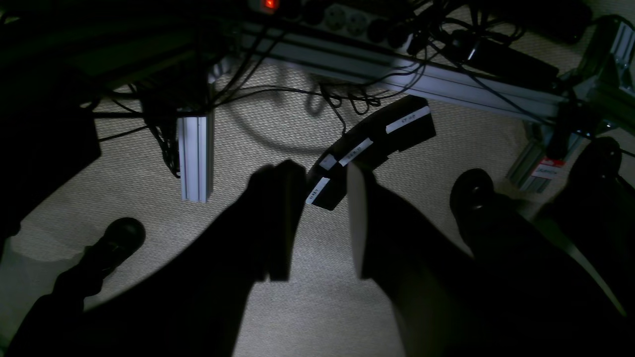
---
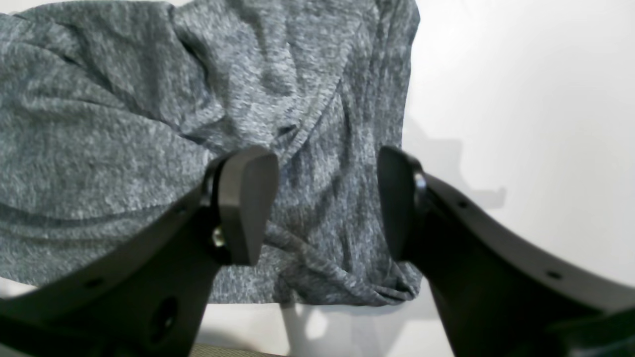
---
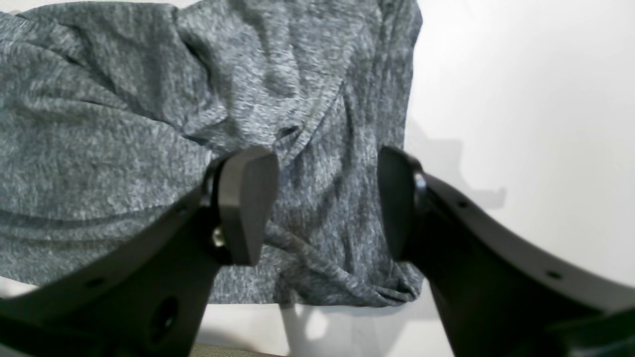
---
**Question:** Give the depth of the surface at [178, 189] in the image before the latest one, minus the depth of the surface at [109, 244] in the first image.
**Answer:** -0.566 metres.

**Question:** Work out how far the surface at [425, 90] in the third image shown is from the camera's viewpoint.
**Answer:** 0.176 metres.

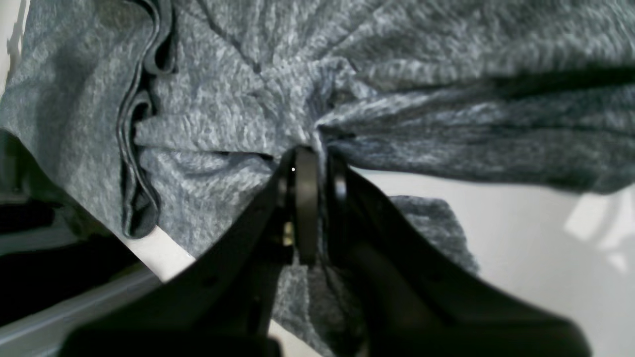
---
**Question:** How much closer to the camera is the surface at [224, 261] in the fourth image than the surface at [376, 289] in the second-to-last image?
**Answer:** 0.119 metres.

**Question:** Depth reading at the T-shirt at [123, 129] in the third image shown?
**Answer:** 0.179 metres.

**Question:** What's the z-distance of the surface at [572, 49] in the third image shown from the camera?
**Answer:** 0.170 metres.

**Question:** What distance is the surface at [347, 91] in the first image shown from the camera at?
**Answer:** 0.635 metres.

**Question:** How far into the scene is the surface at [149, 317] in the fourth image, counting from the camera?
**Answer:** 0.049 metres.

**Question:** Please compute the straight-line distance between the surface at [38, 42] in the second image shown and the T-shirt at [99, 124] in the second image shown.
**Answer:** 0.064 metres.

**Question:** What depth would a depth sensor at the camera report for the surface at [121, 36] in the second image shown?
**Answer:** 0.169 metres.

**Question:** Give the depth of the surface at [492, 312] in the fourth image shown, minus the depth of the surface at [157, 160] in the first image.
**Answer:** -0.646 metres.

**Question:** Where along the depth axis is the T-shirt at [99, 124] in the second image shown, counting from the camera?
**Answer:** 0.170 metres.

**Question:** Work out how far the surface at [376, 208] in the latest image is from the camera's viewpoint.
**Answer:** 0.081 metres.

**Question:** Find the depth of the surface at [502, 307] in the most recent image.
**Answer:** 0.050 metres.

